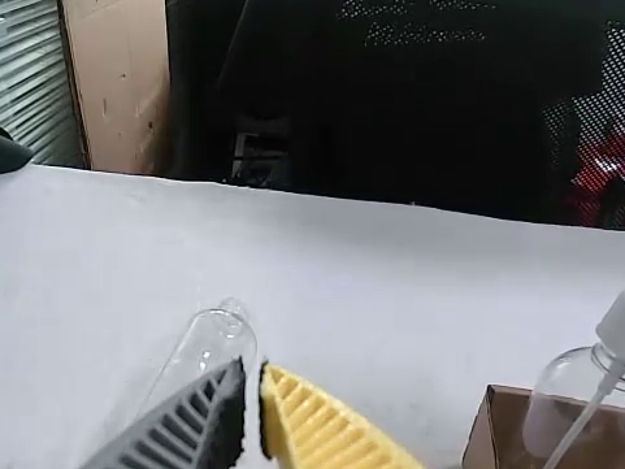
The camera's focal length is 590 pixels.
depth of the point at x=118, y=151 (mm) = 1198
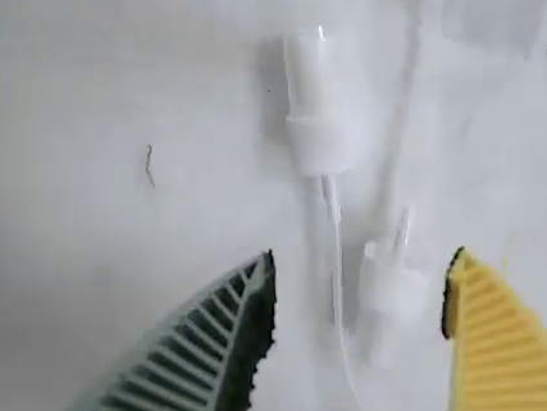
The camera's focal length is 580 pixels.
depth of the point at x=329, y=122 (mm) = 184
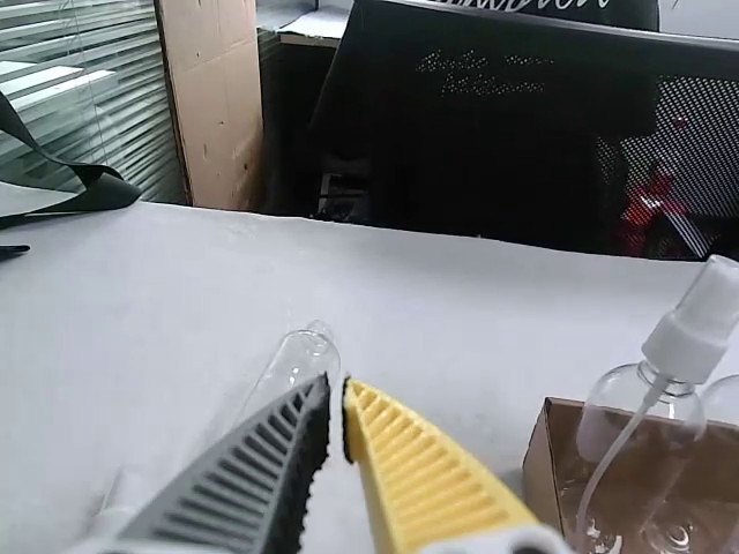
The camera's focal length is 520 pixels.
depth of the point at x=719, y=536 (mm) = 241
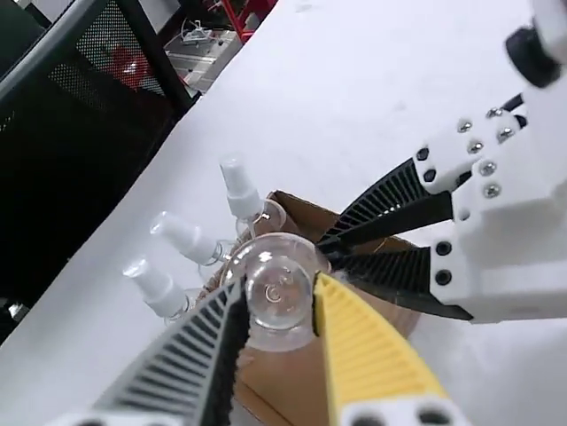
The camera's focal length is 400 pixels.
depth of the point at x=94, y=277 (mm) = 463
